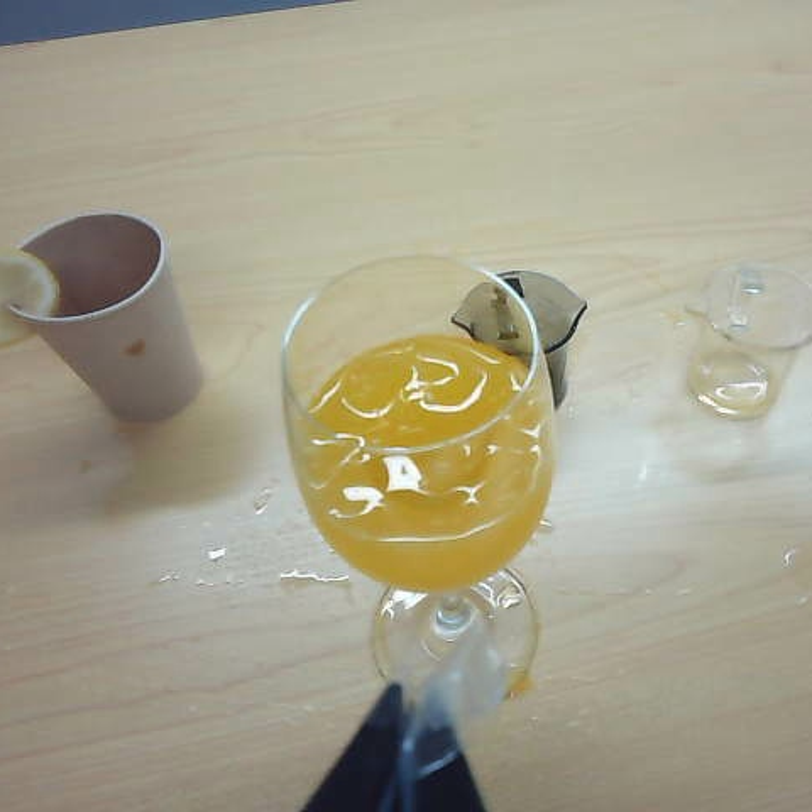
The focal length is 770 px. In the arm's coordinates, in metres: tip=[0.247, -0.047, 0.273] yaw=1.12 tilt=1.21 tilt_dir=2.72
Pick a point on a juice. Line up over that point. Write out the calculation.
Juice: at (427, 460)
Where the gripper would land: below the image
Error right in the image ≈ -0.011 m
Error up in the image ≈ 0.088 m
Image right, in the arm's axes = (cos(yaw), sin(yaw)) = (cos(1.12), sin(1.12)) = (0.436, 0.900)
Image up, in the arm's axes = (-sin(yaw), cos(yaw)) = (-0.900, 0.436)
Move = error right · image right + error up · image up = -0.011 · (0.436, 0.900) + 0.088 · (-0.900, 0.436) = (-0.084, 0.028) m
Goal = tip + move = (0.247, -0.047) + (-0.084, 0.028) = (0.163, -0.019) m
Distance to move = √((-0.084)² + 0.028²) = 0.089 m
Already lined up (within 0.02 m)? 0.089 ≥ 0.02, so no
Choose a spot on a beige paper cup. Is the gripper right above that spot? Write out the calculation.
Beige paper cup: at (119, 329)
Where the gripper would land: below the image
Error right in the image ≈ -0.173 m
Error up in the image ≈ 0.225 m
Image right, in the arm's axes = (cos(yaw), sin(yaw)) = (cos(1.12), sin(1.12)) = (0.436, 0.900)
Image up, in the arm's axes = (-sin(yaw), cos(yaw)) = (-0.900, 0.436)
Move = error right · image right + error up · image up = -0.173 · (0.436, 0.900) + 0.225 · (-0.900, 0.436) = (-0.278, -0.058) m
Goal = tip + move = (0.247, -0.047) + (-0.278, -0.058) = (-0.031, -0.105) m
Distance to move = √((-0.278)² + (-0.058)²) = 0.284 m
Lined up (within 0.02 m)? 0.284 ≥ 0.02, so no
